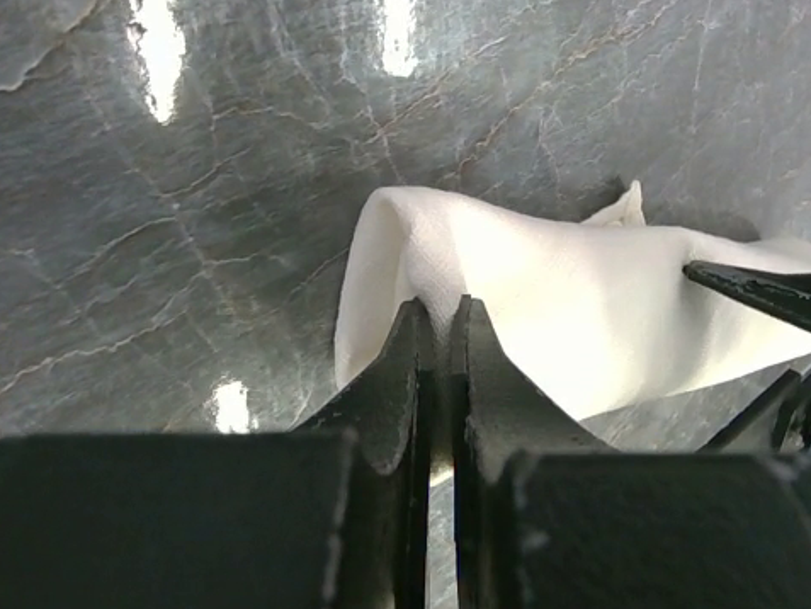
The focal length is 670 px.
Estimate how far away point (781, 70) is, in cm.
26.8
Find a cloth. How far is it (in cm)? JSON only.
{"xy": [592, 305], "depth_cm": 18.5}
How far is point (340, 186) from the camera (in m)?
0.14
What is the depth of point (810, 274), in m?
0.20
